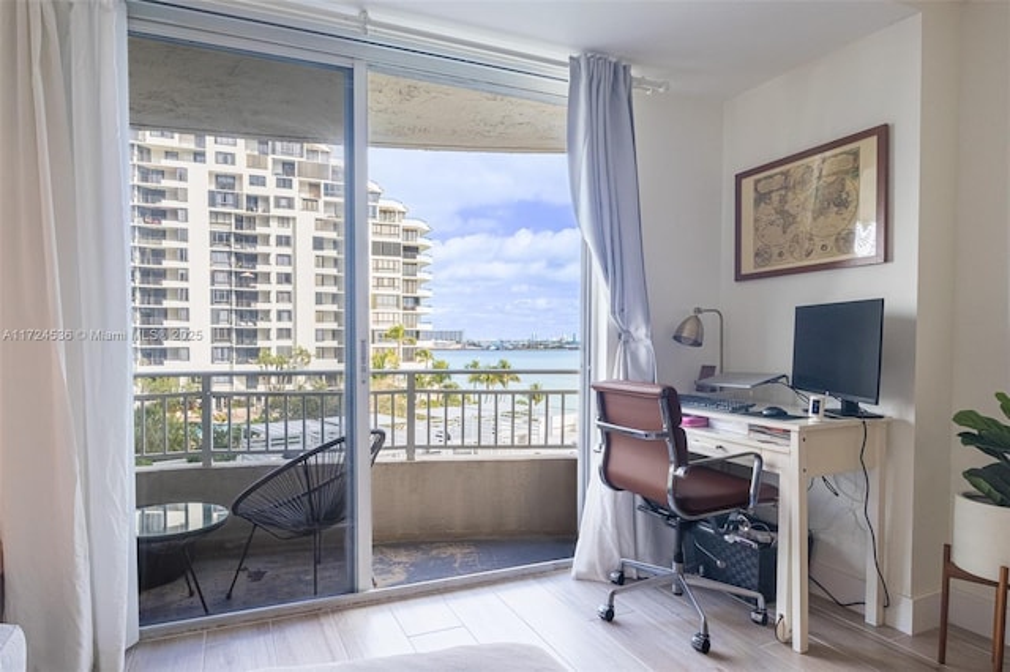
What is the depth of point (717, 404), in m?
2.53
